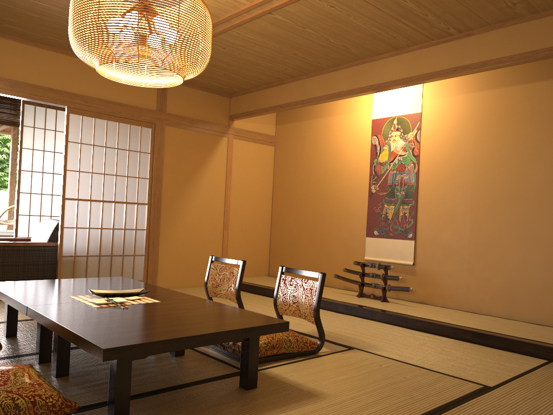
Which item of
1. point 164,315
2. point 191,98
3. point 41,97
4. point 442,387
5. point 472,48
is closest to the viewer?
point 164,315

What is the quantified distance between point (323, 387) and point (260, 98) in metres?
4.04

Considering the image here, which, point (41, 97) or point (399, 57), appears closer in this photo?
point (399, 57)

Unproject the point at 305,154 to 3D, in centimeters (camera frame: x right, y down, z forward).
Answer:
(38, -83, 637)

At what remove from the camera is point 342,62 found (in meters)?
4.82

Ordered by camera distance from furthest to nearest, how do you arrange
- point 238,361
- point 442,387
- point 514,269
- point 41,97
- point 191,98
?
point 191,98 → point 41,97 → point 514,269 → point 238,361 → point 442,387

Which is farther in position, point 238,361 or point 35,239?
point 35,239

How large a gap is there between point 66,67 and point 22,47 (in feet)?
1.36

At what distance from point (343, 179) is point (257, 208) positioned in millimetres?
1367

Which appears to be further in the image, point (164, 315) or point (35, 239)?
point (35, 239)

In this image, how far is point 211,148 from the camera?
6102 mm

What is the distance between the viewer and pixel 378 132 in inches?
217

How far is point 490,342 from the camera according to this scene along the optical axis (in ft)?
12.0

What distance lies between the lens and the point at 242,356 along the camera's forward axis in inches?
98.5

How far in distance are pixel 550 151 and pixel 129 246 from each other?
22.2ft

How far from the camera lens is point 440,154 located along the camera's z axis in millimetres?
4940

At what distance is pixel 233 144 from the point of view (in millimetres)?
6332

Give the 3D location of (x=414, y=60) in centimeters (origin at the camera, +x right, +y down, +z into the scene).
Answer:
(123, -140, 427)

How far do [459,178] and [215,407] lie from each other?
3551 millimetres

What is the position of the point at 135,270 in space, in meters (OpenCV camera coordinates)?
(-2.61, 1.00, 8.89)

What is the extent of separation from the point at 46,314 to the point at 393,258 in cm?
378

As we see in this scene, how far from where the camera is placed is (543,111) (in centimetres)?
424

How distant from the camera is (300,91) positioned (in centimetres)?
531
